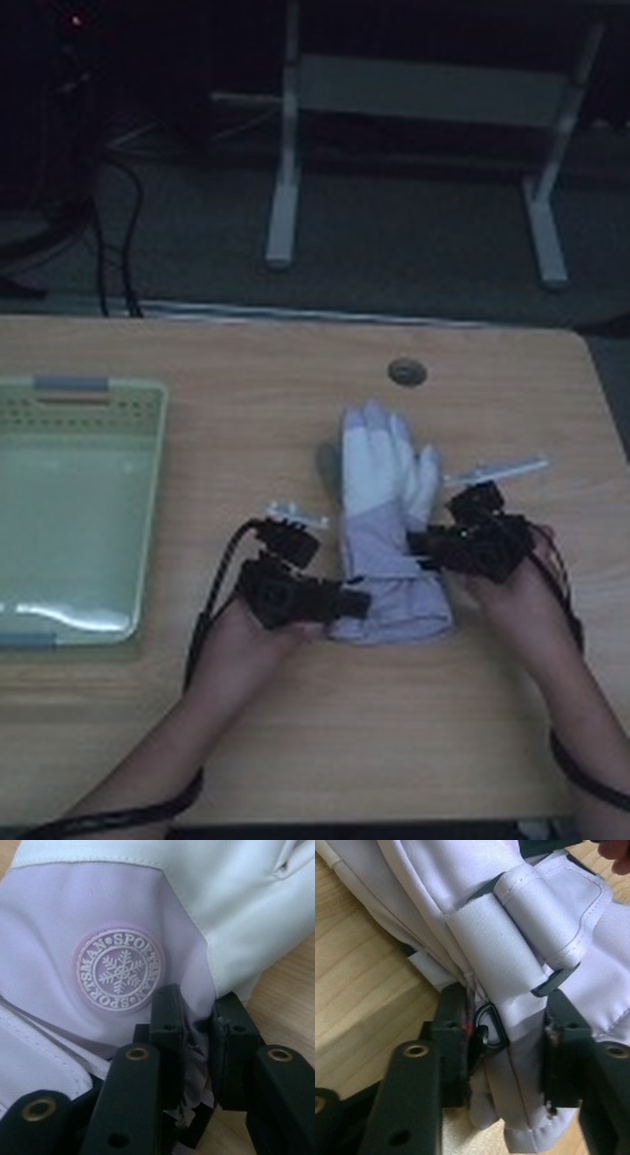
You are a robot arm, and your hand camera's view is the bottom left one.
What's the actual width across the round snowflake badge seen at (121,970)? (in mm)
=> 26 mm.
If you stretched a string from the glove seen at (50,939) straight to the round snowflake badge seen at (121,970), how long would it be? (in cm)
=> 2.4 cm.
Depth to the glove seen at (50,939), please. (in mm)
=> 90 mm.
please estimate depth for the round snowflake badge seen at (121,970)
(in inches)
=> 3.6 in.
